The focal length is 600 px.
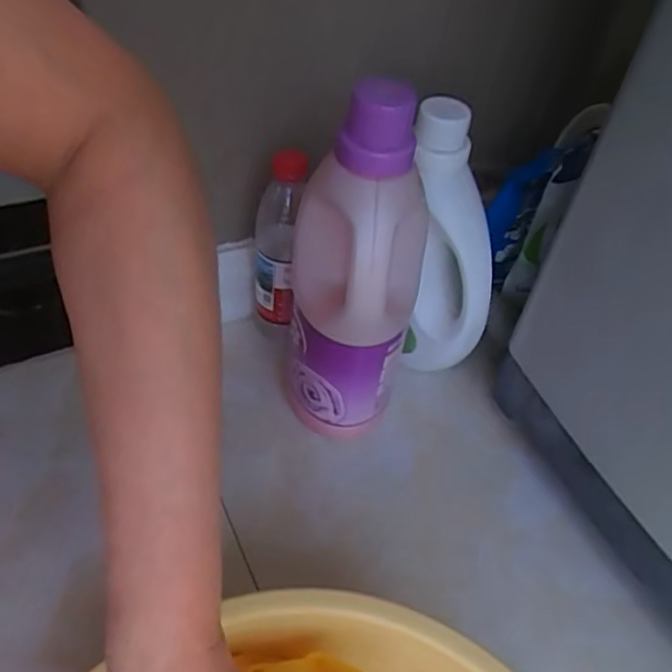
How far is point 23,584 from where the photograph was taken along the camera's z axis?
1.565 feet

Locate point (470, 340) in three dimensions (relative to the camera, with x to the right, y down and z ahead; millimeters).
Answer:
(139, 5, 614)

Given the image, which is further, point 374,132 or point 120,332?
point 374,132

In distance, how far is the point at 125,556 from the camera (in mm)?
207

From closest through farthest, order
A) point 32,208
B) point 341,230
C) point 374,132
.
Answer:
point 374,132 → point 341,230 → point 32,208

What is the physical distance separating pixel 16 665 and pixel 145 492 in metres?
0.34

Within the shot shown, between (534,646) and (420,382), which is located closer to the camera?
(534,646)

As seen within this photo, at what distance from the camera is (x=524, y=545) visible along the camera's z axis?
1.769 feet

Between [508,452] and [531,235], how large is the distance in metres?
0.23

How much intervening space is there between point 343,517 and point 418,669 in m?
0.20

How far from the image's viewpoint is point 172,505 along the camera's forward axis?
0.21 metres

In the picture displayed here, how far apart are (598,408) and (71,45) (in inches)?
22.08

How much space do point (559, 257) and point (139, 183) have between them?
1.333 feet

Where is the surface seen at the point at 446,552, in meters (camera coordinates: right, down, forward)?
(0.100, 0.195, 0.538)

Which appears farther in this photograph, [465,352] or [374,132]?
[465,352]

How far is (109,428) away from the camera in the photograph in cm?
22.7

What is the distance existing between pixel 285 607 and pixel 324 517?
19.6 cm

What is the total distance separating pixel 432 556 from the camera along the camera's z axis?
53.7 cm

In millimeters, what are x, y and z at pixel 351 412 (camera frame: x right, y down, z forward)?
(14, 71, 556)

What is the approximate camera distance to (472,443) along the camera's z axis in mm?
610

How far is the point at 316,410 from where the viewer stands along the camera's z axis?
0.57 m

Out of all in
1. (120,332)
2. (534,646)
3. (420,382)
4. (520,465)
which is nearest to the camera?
(120,332)

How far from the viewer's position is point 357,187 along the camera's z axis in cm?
42.2
